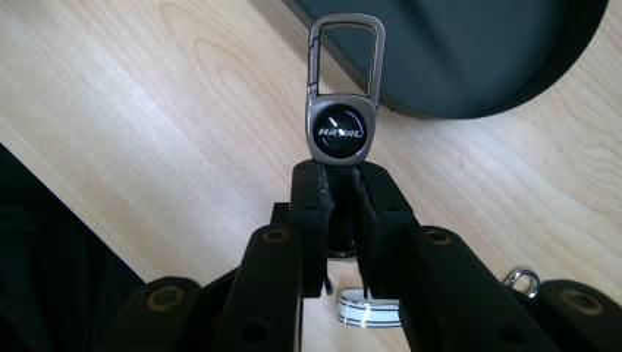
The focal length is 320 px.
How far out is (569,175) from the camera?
21.3cm

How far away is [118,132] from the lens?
20.5 cm

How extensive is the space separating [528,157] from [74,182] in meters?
0.30

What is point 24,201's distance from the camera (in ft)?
0.84

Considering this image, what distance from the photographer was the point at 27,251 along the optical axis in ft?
0.89

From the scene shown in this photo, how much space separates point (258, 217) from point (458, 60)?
6.43 inches

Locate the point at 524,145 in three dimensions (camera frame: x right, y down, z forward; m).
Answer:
(0.142, -0.020, 0.210)

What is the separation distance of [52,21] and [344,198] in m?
0.22

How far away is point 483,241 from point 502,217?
20 millimetres

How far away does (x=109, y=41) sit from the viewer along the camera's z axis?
0.20 m

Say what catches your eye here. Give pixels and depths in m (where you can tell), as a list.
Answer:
- metal keychain [338, 132]: 0.078 m
- carabiner clip [348, 50]
- striped ring [367, 308]

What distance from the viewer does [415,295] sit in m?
0.07

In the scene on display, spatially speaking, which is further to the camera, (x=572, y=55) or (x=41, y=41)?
(x=41, y=41)

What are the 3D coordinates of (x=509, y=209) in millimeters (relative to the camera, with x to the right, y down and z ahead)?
(135, 23, 215)

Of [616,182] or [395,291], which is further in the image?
[616,182]

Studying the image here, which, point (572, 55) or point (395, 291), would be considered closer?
point (395, 291)

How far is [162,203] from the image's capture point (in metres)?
0.21

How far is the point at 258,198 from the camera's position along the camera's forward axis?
211mm
